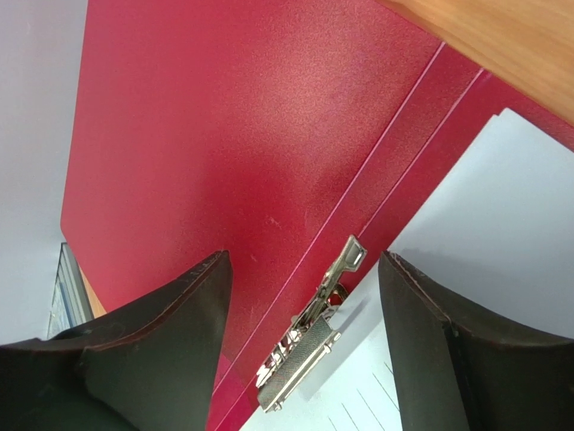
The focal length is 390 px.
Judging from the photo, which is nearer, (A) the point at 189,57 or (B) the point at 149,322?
(B) the point at 149,322

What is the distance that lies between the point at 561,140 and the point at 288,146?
12.2cm

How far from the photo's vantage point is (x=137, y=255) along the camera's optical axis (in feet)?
1.001

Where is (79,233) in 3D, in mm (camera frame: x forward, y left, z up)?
(354, 187, -16)

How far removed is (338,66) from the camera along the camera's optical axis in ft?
0.563

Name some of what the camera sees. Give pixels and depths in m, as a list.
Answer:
- clip (314, 332): 0.184 m

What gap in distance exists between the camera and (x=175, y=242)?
275 mm

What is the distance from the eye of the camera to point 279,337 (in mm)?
216

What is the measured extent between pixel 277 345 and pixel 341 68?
0.144 m

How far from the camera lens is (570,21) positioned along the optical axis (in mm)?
106

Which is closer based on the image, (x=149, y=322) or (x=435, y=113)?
(x=149, y=322)

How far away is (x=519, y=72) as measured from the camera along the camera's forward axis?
4.60 inches

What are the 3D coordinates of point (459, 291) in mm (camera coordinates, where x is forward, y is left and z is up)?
(134, -62, -27)

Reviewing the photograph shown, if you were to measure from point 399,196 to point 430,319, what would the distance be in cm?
7.8

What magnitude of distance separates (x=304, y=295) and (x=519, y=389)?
0.150 meters

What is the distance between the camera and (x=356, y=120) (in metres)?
0.167

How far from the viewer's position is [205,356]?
0.369ft

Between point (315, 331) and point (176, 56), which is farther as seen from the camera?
point (176, 56)
